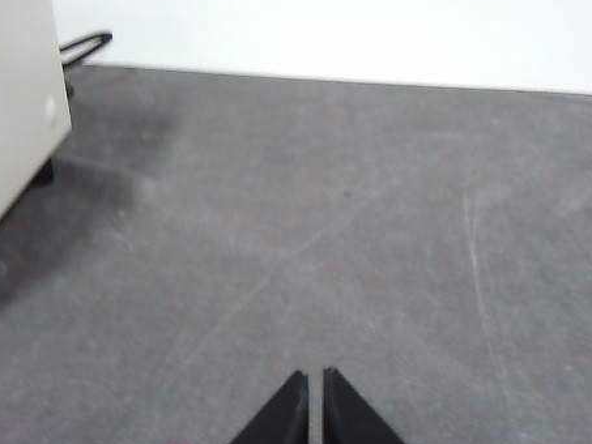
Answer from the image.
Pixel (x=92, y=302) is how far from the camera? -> Depth: 320 mm.
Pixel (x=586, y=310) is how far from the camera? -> Depth: 339 mm.
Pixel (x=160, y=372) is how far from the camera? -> Depth: 278 mm.
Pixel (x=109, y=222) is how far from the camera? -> Depth: 392 mm.
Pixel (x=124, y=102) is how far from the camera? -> Depth: 581 mm.
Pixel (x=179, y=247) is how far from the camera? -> Depth: 370 mm.
